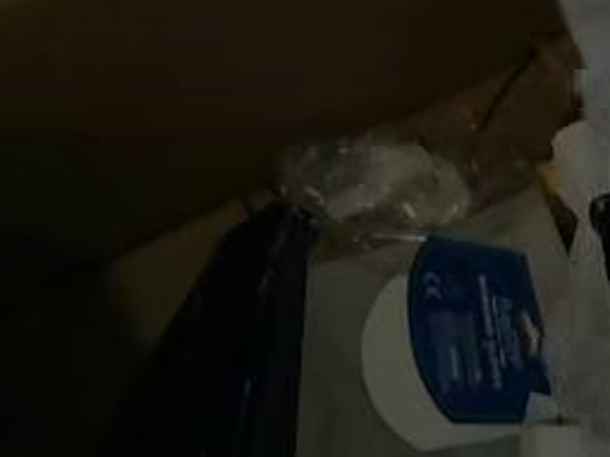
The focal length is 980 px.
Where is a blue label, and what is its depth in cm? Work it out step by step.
Position in the image: (477, 324)
Endpoints: (466, 243), (486, 422)
Size in the image = sqrt((486 - 466)^2 + (422 - 243)^2) = 180 px
True size ≈ 6.5 cm
Depth = focal length * true size / size in the image = 980 * 6.5 / 180 = 35.4 cm
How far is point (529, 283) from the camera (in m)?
0.383
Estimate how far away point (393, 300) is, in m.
0.363
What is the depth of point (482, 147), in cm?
41.6
